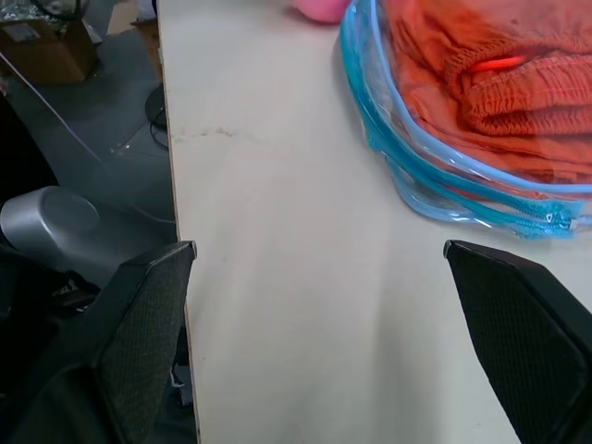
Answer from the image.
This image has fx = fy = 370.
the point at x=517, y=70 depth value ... 17.0 centimeters
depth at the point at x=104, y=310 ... 6.3 centimeters
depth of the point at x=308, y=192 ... 21.4 centimeters
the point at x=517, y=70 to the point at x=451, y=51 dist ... 3.4 centimeters
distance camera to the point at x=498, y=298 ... 7.8 centimeters
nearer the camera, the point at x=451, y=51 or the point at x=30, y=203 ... the point at x=451, y=51
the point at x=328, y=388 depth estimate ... 14.8 centimeters
